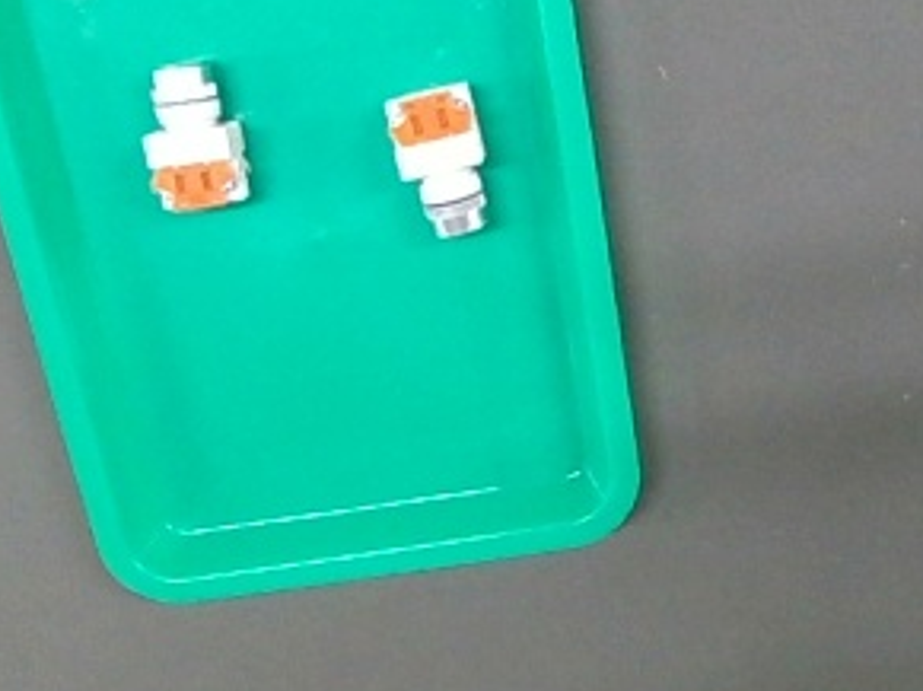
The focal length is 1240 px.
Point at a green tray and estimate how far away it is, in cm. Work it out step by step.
Pixel: (310, 390)
Edge pixels: (17, 265), (594, 164)
Size in pixels = √((594 − 17)² + (265 − 164)²) = 586 px
Real size ≈ 26.2 cm
Distance from the camera = focal length × real size ÷ size in pixels = 1240 × 26.2 ÷ 586 = 55.4 cm
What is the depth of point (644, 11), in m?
0.545
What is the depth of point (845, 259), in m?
0.577
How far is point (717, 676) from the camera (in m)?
0.642
